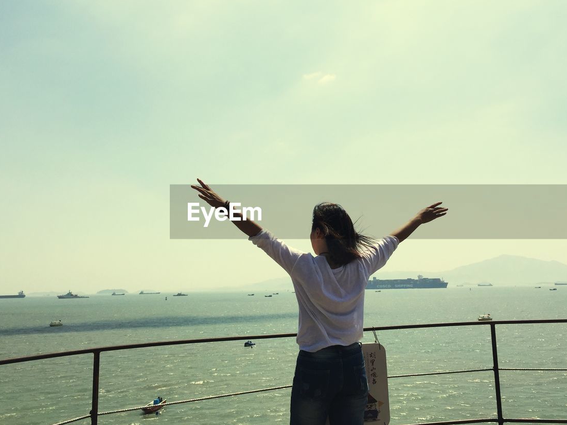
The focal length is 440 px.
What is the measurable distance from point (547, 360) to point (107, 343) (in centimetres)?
4096

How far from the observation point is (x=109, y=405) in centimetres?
2021

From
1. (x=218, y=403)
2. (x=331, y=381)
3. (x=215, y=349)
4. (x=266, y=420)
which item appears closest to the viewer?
(x=331, y=381)

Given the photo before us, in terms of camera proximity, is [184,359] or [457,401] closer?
[457,401]

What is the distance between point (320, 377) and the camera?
184 centimetres

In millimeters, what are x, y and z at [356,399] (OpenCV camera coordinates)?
(321, 830, 1959)

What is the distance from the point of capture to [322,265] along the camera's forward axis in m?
1.84

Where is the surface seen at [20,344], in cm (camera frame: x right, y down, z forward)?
(-2888, 1454, 4734)

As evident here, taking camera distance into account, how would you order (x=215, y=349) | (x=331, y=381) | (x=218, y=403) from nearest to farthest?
(x=331, y=381) → (x=218, y=403) → (x=215, y=349)

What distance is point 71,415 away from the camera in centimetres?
1902

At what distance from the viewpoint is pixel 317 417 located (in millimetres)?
1866

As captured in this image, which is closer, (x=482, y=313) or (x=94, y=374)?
(x=94, y=374)

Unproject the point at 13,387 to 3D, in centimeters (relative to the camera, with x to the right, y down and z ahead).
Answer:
(-1618, 1051, 2585)

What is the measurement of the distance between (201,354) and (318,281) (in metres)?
38.3

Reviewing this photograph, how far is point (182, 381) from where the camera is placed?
2587 cm

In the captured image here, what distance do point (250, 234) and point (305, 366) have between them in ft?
1.98

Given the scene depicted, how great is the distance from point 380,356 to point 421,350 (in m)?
36.9

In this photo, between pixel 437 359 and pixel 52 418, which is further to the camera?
pixel 437 359

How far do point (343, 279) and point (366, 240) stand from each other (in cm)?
32

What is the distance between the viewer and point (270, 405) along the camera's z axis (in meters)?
20.1

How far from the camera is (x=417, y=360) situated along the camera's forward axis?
104 feet

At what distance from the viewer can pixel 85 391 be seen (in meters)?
23.9

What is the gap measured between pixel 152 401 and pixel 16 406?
22.7ft
